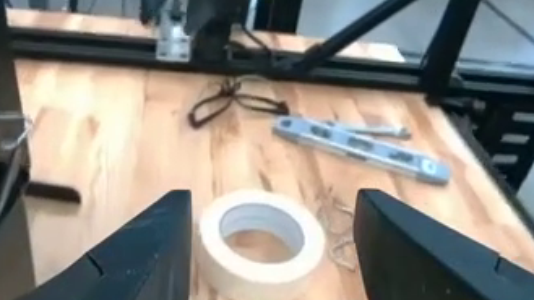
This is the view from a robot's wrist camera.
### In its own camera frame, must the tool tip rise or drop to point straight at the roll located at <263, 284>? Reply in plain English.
In the picture, down.

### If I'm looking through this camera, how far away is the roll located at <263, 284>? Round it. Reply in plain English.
Maybe 0.44 m.

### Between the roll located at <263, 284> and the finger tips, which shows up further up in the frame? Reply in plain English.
In the frame, the finger tips appear further up.

